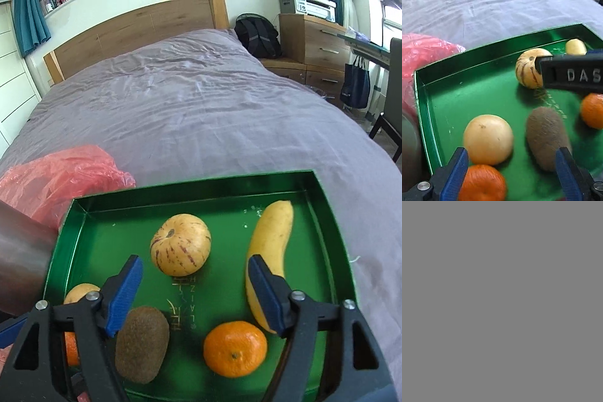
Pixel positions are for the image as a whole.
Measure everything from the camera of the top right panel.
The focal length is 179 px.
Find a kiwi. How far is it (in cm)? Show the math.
Location: (548, 138)
Endpoints: (527, 146), (567, 132)
Apparent span = sqrt((567 - 527)^2 + (146 - 132)^2) = 42 px
Real span ≈ 4.3 cm
Distance from the camera = focal length * real span / apparent span = 179 * 4.3 / 42 = 18.3 cm
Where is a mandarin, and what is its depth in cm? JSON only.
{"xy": [482, 188], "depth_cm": 13.5}
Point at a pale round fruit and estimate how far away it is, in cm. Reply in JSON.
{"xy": [488, 143], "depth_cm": 16.0}
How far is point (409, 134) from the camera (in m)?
0.149
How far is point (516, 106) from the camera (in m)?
0.223
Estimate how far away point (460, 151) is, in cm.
10.7
